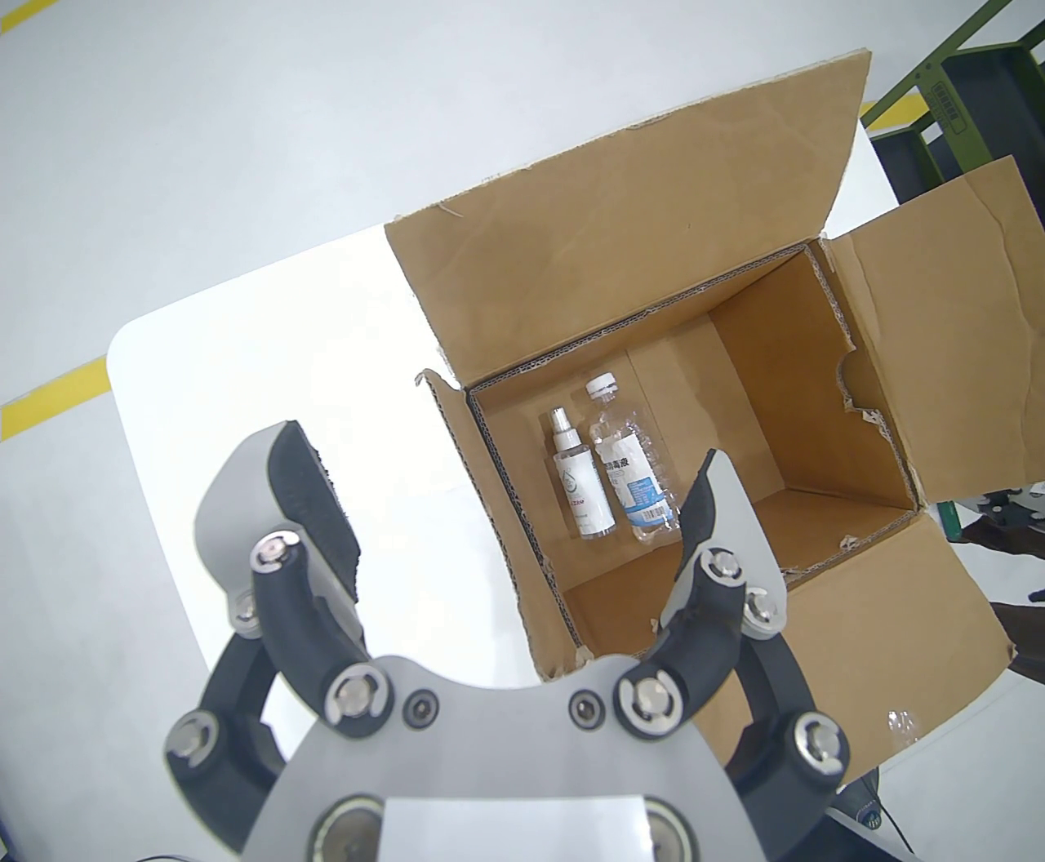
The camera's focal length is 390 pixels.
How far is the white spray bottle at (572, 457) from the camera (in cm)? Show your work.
True size ≈ 13.9 cm
Endpoints: (555, 408), (600, 535)
Size in the image = √((600 - 555)² + (535 - 408)²) = 135 px
Distance = focal length × true size / size in the image = 390 × 13.9 / 135 = 40.2 cm
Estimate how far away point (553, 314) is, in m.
0.259
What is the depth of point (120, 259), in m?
1.042
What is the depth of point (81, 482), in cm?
103.7
